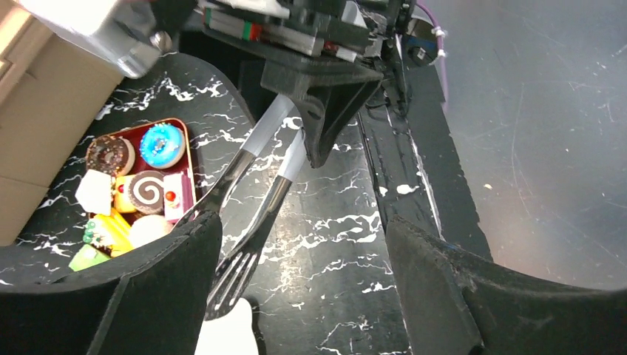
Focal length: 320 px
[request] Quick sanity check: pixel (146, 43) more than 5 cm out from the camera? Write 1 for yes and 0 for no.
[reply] 1
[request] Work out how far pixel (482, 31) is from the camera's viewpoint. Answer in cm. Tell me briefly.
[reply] Seen from the camera, pixel (482, 31) lies at a depth of 48.9 cm.
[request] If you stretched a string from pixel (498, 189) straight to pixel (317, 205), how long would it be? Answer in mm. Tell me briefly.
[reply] As the crow flies, pixel (498, 189) to pixel (317, 205) is 247 mm.
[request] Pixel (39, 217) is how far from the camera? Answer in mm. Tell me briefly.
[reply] Relative to the camera, pixel (39, 217) sits at a depth of 502 mm.
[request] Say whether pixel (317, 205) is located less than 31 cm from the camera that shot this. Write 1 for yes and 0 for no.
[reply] 0
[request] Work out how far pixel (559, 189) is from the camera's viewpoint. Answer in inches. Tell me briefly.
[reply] The estimated depth of pixel (559, 189) from the camera is 16.6 in.
